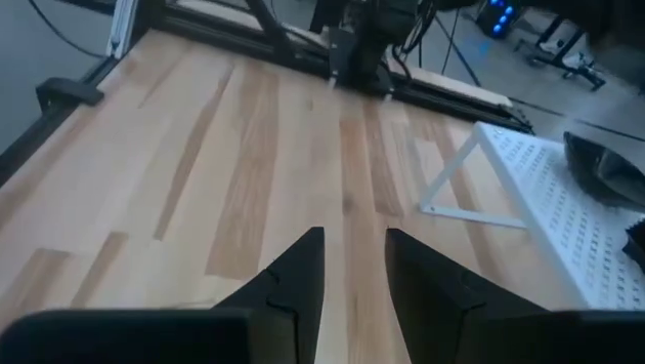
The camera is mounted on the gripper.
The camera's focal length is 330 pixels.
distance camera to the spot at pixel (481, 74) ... 338 centimeters
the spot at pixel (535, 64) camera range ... 421 centimeters
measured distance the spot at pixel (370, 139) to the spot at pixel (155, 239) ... 33 centimeters
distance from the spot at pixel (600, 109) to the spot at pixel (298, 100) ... 449 centimeters
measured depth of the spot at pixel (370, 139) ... 51 centimeters
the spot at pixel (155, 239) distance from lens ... 30 centimeters
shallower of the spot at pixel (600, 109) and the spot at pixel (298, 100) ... the spot at pixel (298, 100)
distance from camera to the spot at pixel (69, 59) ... 44 centimeters
